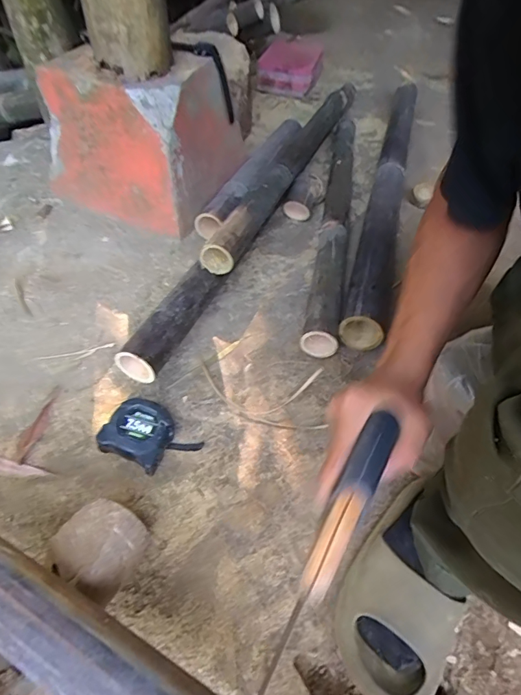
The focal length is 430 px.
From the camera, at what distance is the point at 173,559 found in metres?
0.490

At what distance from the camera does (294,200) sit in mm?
879

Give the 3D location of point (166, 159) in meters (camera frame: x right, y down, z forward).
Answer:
(-0.164, -0.327, 0.756)

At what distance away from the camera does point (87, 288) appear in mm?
755

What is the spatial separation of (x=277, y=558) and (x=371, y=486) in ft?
0.778

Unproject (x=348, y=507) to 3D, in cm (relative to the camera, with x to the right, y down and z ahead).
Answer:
(6.3, 11.3, 30.8)

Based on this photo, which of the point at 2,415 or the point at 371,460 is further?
the point at 2,415

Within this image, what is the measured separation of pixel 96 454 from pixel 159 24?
0.674 metres

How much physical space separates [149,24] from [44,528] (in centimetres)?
73.4

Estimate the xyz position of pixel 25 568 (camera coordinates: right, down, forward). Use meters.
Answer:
(-0.195, 0.184, 0.361)

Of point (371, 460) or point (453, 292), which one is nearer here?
point (371, 460)

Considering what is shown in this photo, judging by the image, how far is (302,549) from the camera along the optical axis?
50.1cm

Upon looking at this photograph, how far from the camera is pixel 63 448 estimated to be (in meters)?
0.570

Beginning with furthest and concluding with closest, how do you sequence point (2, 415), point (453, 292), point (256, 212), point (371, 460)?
point (256, 212) → point (2, 415) → point (453, 292) → point (371, 460)

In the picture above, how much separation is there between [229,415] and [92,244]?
44.1 centimetres

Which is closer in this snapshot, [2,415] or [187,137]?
[2,415]

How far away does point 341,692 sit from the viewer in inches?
17.17

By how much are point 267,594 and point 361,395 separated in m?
0.266

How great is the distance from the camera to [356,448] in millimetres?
334

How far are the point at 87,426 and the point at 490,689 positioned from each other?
554 mm

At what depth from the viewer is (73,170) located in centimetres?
82.5

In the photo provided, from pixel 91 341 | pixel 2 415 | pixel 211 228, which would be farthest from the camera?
pixel 211 228

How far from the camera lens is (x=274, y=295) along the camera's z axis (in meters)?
0.775
